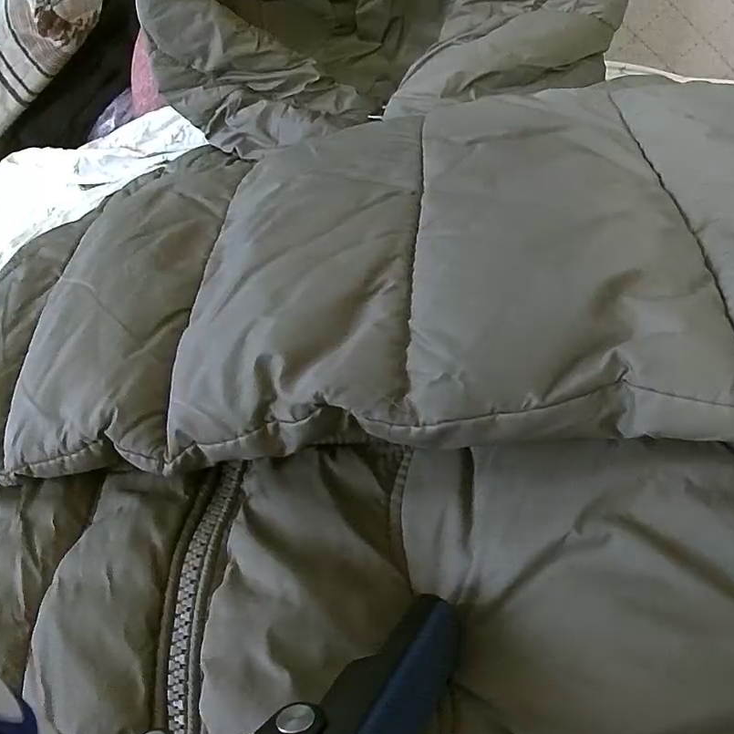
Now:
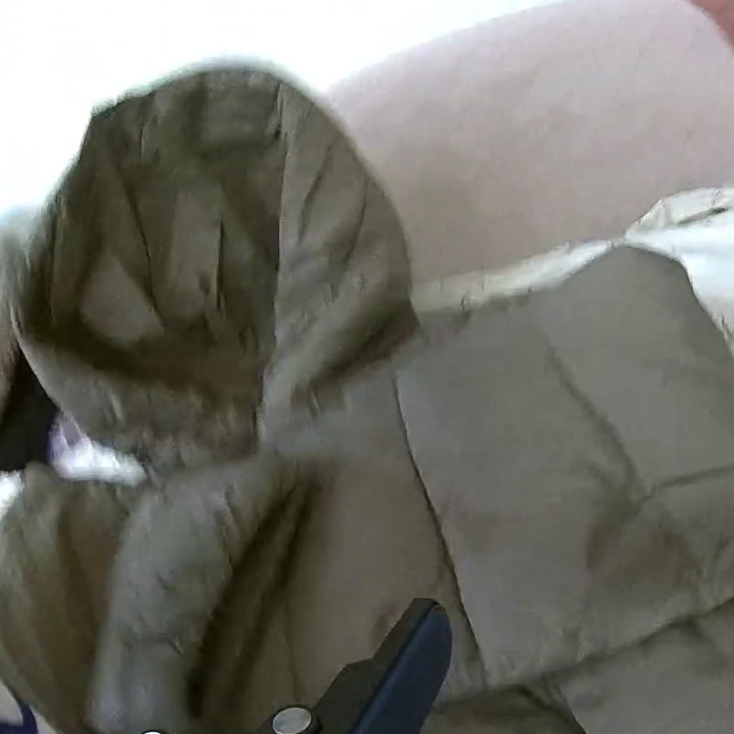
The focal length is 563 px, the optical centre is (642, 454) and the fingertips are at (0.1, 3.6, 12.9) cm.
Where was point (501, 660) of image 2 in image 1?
out of view
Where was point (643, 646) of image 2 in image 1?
out of view
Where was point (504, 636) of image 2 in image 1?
out of view
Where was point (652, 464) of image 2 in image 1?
out of view
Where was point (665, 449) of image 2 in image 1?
out of view
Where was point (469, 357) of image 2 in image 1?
[713, 103]
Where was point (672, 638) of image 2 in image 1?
out of view
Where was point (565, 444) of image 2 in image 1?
out of view
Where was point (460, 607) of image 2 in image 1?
[728, 324]
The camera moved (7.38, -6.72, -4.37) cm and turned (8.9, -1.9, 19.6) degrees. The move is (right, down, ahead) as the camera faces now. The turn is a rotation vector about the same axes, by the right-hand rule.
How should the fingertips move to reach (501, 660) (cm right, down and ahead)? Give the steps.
In image 1: out of view, so can't triangulate
Estimated depth ~ 16.1 cm
Right of the camera ~ -4.4 cm
Down from the camera ~ 6.3 cm
From the fingertips = (right, down, depth) - fingertips = (-4.4, 6.3, 16.1) - (0.1, 3.6, 12.9) = (-4.5, 2.7, 3.2) cm
Would closing now pinch that exact spot? no
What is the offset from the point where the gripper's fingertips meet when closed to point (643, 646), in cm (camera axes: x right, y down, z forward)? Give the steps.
In image 1: out of view, so can't triangulate
Estimated depth ~ 16.8 cm
Right of the camera ~ 0.0 cm
Down from the camera ~ 6.0 cm
From the fingertips = (right, down, depth) - fingertips = (0.0, 6.0, 16.8) - (0.1, 3.6, 12.9) = (-0.1, 2.4, 3.9) cm
Would closing now pinch that exact spot? no
